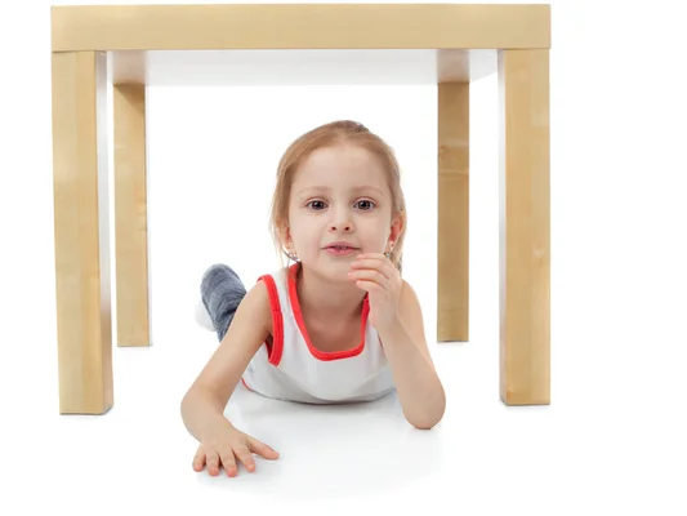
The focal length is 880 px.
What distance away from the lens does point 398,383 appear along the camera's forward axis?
3.95 feet

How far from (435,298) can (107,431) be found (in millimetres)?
992

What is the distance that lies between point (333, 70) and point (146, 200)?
55 cm

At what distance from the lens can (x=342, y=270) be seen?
4.01 feet

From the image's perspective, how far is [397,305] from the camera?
4.06ft

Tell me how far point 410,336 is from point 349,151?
27cm

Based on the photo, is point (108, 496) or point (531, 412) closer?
point (108, 496)

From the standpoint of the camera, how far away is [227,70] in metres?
1.47

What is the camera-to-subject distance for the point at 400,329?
3.88ft

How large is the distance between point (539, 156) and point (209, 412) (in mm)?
604

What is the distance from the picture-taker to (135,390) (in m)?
1.44

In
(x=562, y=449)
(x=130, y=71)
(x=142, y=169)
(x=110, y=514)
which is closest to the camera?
(x=110, y=514)

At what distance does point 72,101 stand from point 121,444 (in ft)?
1.63

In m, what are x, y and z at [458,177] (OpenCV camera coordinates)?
(0.24, -0.17, 1.83)

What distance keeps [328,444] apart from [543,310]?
1.29ft

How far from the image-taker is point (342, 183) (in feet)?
4.01

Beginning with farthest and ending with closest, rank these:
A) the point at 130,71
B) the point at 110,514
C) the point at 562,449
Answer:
the point at 130,71 → the point at 562,449 → the point at 110,514

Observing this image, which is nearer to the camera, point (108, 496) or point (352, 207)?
point (108, 496)

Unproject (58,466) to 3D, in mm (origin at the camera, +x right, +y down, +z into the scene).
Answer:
(-349, 255, 1072)

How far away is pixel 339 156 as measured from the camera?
1.23 meters

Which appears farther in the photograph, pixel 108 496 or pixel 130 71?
pixel 130 71

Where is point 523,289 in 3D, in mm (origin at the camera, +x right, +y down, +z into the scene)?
(269, 47, 1313)

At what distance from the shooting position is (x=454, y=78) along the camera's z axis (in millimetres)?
1698
